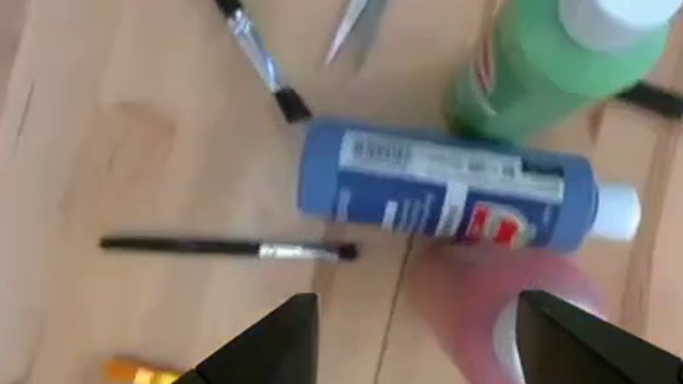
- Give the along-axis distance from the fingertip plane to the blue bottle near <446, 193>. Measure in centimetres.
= 15.2
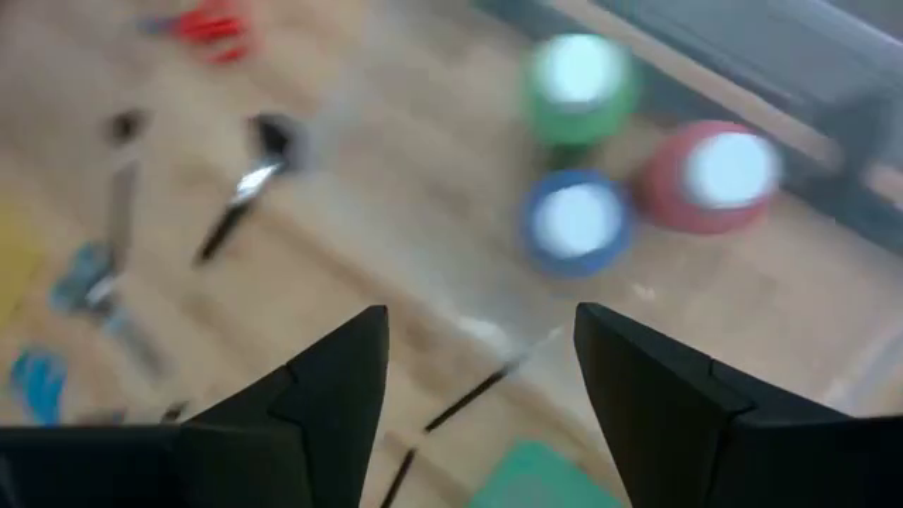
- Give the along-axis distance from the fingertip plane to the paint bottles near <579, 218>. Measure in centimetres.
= 7.6
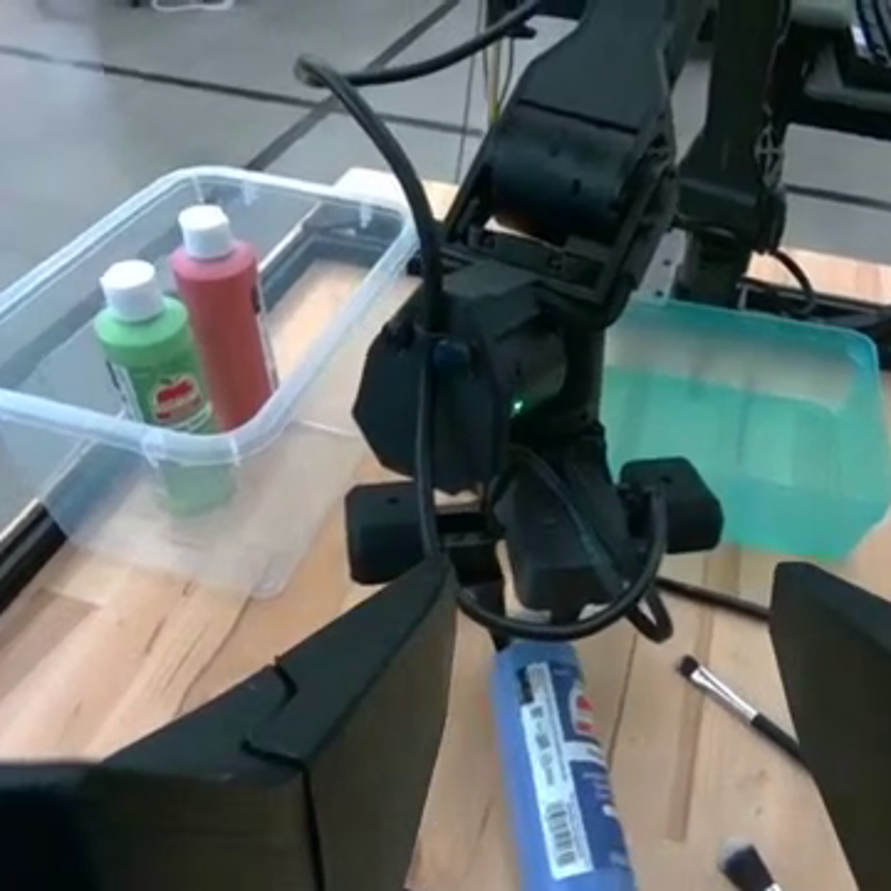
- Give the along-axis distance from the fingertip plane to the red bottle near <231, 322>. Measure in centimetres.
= 38.3
